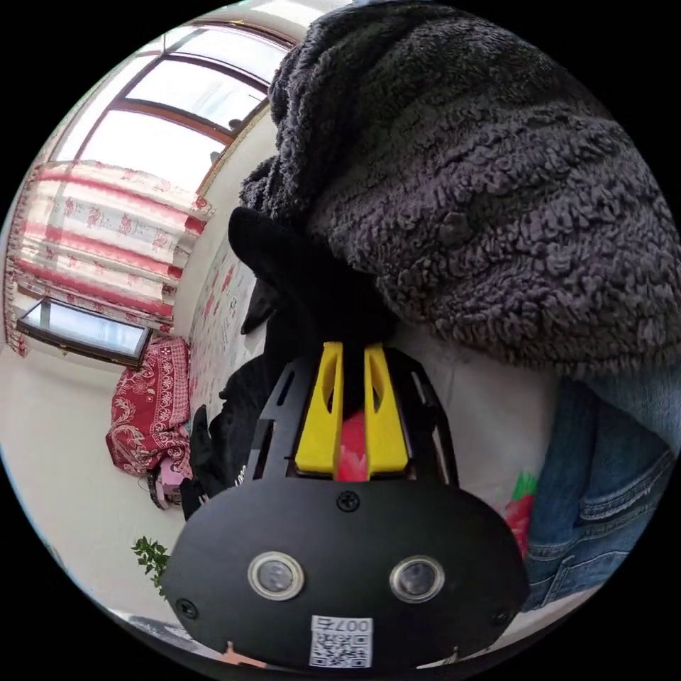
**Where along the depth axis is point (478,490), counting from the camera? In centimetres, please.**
11.2 cm

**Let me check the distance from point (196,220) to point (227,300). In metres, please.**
0.971 m

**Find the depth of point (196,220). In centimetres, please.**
107.9 cm

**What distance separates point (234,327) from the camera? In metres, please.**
0.621 m

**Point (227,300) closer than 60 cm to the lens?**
No

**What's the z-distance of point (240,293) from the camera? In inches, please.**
25.9 in

